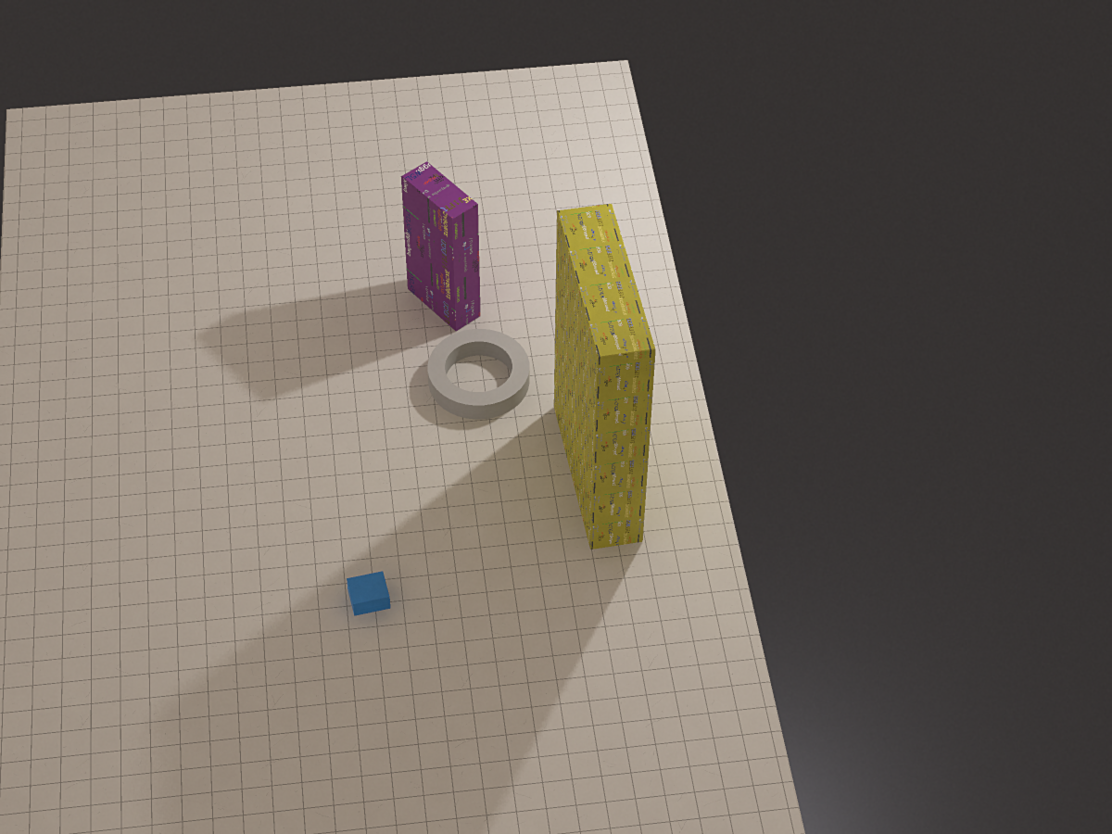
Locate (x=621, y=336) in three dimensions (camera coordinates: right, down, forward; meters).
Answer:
(0.063, -0.077, 2.141)

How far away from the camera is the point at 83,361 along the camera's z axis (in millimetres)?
2525

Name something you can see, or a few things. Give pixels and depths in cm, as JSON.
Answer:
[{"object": "box", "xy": [441, 246], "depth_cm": 247.4}, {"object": "block", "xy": [368, 593], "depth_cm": 229.5}]

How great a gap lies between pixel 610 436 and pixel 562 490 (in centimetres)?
20.6

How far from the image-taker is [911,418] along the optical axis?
331.2 cm

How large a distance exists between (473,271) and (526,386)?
14.5 centimetres

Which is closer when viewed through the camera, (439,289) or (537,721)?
(537,721)

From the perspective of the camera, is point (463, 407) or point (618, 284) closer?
point (618, 284)

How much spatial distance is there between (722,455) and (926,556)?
334 mm

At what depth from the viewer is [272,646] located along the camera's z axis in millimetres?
2278

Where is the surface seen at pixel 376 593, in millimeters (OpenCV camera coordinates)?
(-185, 183, 2295)

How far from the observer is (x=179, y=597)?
91.19 inches

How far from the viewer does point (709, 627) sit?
7.541 ft

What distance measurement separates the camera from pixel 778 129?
3.715 m

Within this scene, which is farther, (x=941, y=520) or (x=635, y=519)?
(x=941, y=520)

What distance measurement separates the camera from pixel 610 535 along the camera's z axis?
234.8 centimetres

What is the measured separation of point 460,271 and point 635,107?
1.453 feet

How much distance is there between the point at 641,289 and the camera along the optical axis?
260.6 cm
